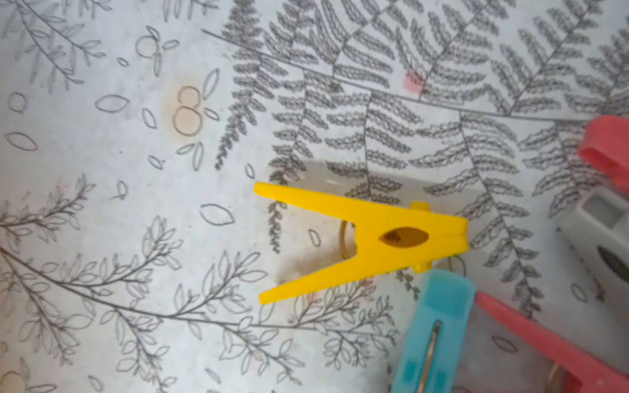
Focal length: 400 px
[INFO] the teal clothespin near <421, 364> z-depth (cm): 9.1
[INFO] sensor-to-point <41, 251> distance (cm): 14.2
[INFO] depth reading for point <628, 248> (cm): 7.6
[INFO] point <227, 329> z-depth (cm): 12.1
[INFO] distance from camera to point <179, 391> (cm): 12.5
[INFO] point <281, 198> depth estimate (cm): 10.7
[INFO] lens-to-point <206, 190> distance (cm): 12.6
[INFO] point <152, 297> depth (cm): 12.9
